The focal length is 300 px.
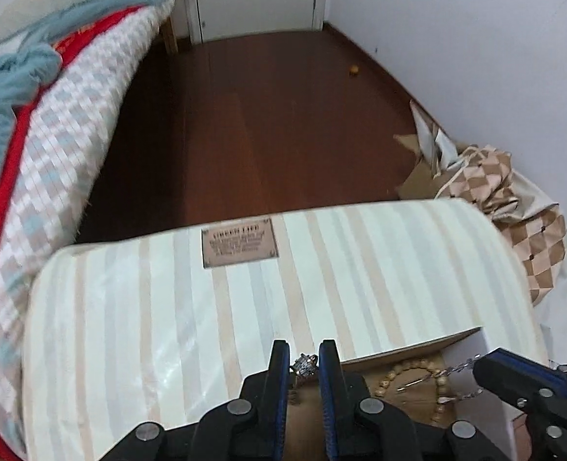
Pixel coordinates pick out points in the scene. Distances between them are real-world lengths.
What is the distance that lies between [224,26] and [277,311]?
2146 mm

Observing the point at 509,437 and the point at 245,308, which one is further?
the point at 245,308

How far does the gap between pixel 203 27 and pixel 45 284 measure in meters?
2.058

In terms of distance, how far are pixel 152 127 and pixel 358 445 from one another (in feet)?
4.446

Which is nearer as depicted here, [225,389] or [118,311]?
[225,389]

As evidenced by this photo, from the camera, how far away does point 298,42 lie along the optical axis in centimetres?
170.4

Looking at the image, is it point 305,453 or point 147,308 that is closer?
point 305,453

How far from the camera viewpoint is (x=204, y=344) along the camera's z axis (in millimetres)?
242

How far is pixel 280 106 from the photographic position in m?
1.226

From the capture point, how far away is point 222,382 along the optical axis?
0.734 ft

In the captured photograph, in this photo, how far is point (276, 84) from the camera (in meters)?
1.345

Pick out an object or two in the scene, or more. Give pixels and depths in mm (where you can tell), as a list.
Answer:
- stone [305,365]
- thin silver chain [463,367]
- bed [7,232]
- open white box [492,408]: 154 mm
- wooden bead bracelet [441,382]

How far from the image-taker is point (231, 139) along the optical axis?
1.101 meters

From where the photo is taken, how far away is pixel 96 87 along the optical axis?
52.7 cm

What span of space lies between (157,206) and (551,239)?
3.746 feet

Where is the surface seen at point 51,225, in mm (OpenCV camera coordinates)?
(-327, -21, 329)

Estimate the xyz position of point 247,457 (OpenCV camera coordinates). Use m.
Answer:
(-0.009, 0.053, 0.056)

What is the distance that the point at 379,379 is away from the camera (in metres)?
0.220
